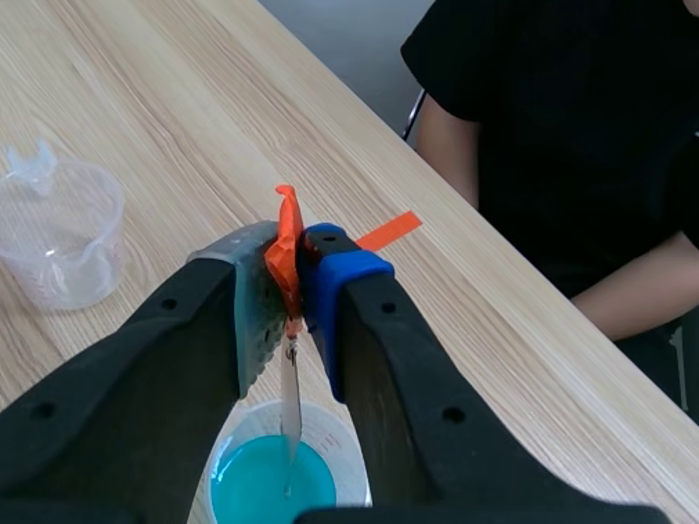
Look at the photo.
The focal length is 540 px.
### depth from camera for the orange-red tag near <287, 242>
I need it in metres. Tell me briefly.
The orange-red tag near <287, 242> sits 0.117 m from the camera.

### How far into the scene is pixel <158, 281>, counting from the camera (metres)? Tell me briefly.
In this image, the depth of pixel <158, 281> is roughly 0.453 m.

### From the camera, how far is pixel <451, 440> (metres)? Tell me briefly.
The distance between the lens and pixel <451, 440> is 0.063 m.

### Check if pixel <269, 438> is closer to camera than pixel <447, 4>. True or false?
True.

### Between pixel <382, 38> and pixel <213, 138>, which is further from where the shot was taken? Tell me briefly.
Between pixel <213, 138> and pixel <382, 38>, the one lying at greater depth is pixel <382, 38>.

